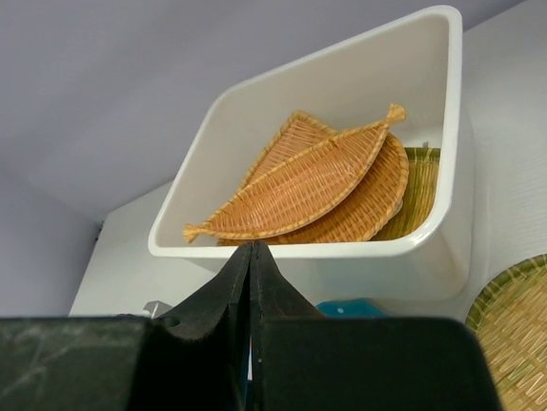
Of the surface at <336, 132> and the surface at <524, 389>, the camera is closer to the surface at <524, 389>.
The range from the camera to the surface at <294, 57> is 63 cm.
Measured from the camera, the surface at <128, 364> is 3 cm away.
